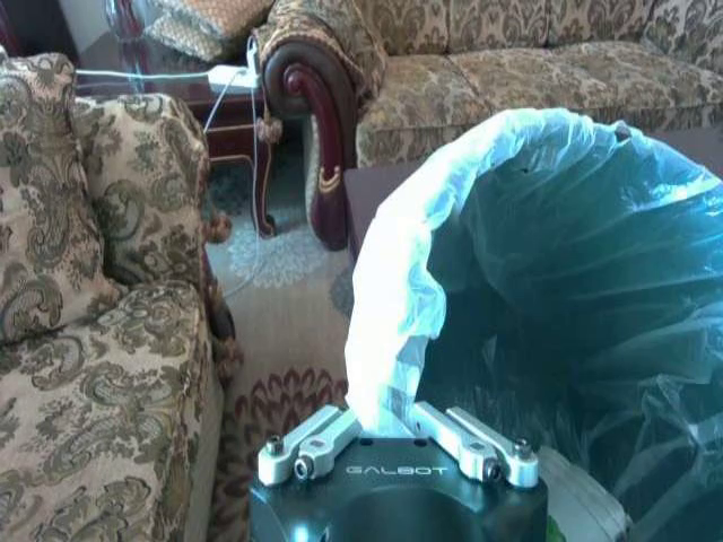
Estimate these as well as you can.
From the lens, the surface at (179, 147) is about 82.9 centimetres away.
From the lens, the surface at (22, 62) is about 71.3 centimetres away.
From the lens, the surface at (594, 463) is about 27.3 centimetres away.
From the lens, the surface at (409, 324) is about 16.8 centimetres away.
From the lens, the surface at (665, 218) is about 23.2 centimetres away.
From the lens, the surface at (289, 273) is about 151.6 centimetres away.
